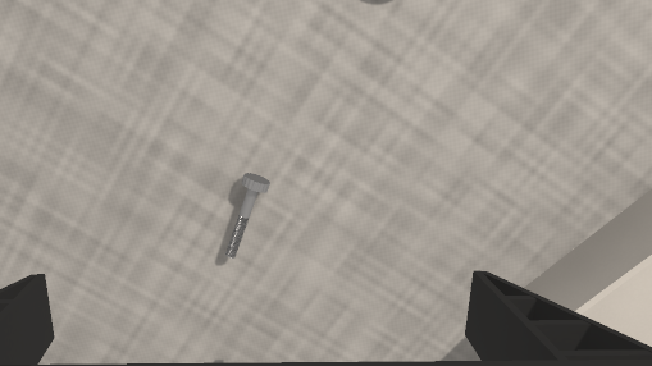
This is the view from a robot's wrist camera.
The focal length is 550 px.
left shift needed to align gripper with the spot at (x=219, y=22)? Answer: Yes
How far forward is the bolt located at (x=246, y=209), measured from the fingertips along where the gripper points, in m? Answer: 0.076 meters
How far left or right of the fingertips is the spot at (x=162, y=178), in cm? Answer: 3.5 centimeters left
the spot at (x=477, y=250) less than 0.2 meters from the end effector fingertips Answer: Yes
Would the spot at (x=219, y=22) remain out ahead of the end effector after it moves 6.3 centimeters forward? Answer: Yes
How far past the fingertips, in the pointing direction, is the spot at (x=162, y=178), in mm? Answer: 83 millimeters
